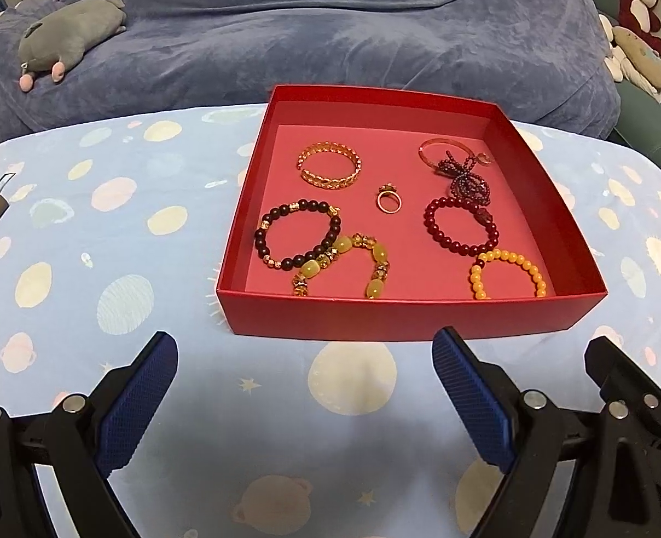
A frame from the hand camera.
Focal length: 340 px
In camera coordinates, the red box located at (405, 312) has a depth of 16.8 centimeters.
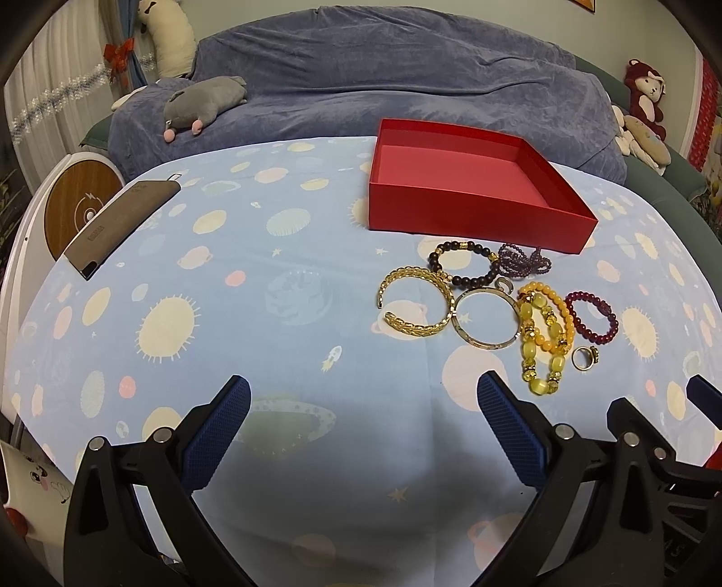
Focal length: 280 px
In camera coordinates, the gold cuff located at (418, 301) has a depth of 20.4 centimeters.
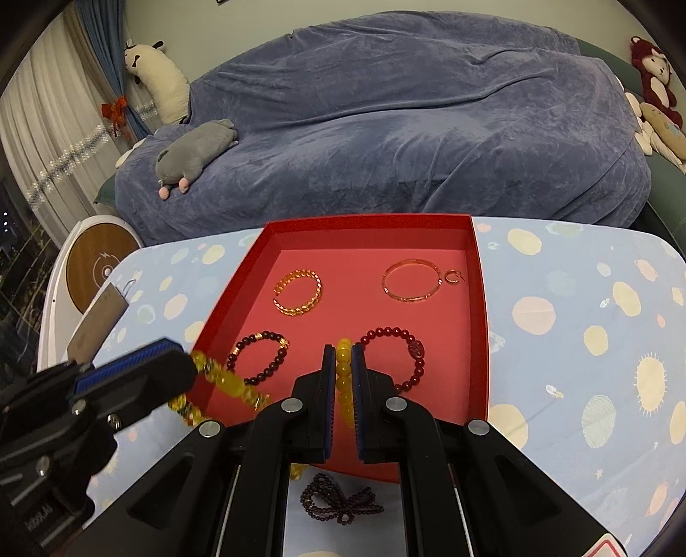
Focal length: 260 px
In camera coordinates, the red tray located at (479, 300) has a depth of 19.1 centimeters.
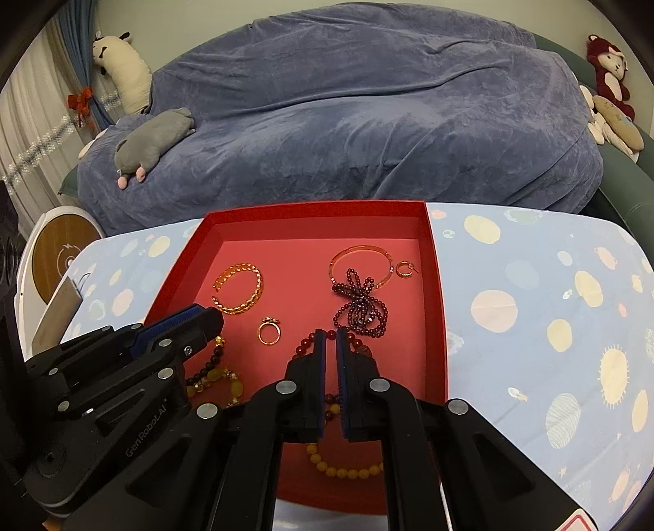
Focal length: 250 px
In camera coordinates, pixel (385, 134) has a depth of 59.9 centimeters.
